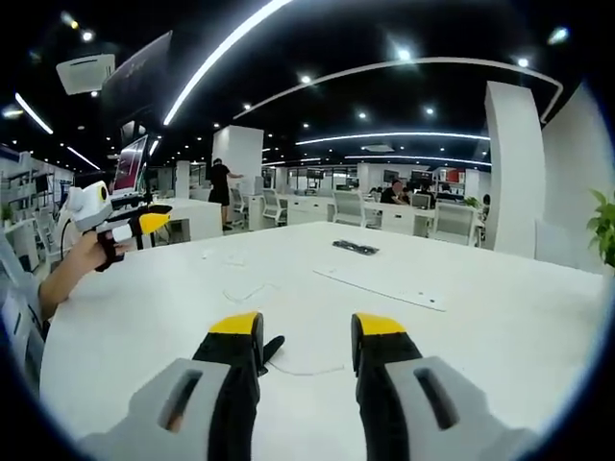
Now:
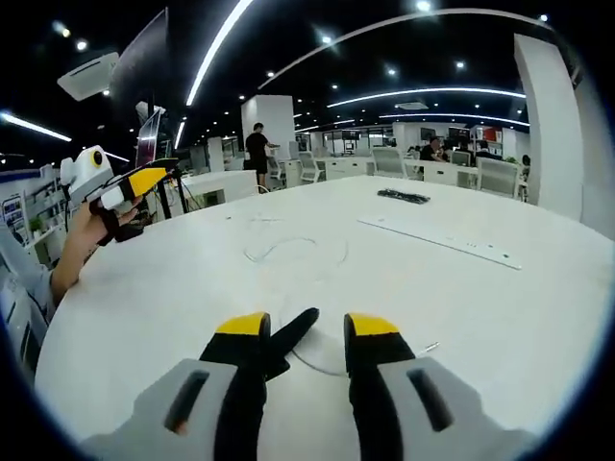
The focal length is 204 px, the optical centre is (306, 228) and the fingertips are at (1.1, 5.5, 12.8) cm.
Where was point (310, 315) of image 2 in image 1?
[279, 340]
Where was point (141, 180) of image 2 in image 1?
[148, 222]
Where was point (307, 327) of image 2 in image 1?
[276, 348]
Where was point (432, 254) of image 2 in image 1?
[369, 301]
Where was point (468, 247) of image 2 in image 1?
[400, 294]
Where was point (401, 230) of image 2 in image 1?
[348, 281]
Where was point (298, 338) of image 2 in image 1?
[271, 355]
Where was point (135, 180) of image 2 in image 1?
[143, 221]
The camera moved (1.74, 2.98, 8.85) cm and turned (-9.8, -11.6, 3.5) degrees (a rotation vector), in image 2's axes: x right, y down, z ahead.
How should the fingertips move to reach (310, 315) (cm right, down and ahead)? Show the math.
Match in image 1: (279, 340)
Lens distortion: too large to triangulate
Estimated depth ~ 15.1 cm
Right of the camera ~ 0.3 cm
Down from the camera ~ 6.9 cm
Offset = (right, down, depth) - fingertips = (0.3, 6.9, 15.1) - (1.1, 5.5, 12.8) = (-0.8, 1.4, 2.3) cm
If I closed now, would that point be between the fingertips? no
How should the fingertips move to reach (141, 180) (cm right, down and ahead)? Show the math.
Match in image 1: (148, 222)
Lens distortion: too large to triangulate
Estimated depth ~ 19.2 cm
Right of the camera ~ -21.2 cm
Down from the camera ~ -6.3 cm
Offset = (right, down, depth) - fingertips = (-21.2, -6.3, 19.2) - (1.1, 5.5, 12.8) = (-22.3, -11.8, 6.4) cm
If I closed now, would that point be between the fingertips? no
